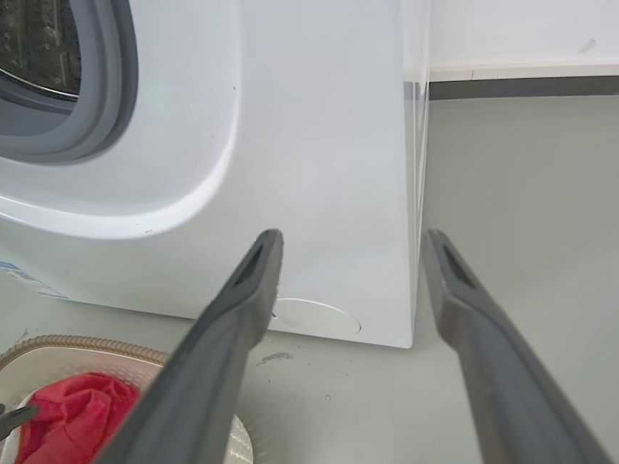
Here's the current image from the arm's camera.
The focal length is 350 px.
Give the pixel coordinates of a dark skirting strip.
Answer: (607, 86)
The washing machine seen at (318, 144): more than 20 inches from the lens or not? Answer yes or no.
Answer: no
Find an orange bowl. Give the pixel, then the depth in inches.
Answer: I can't spot any orange bowl.
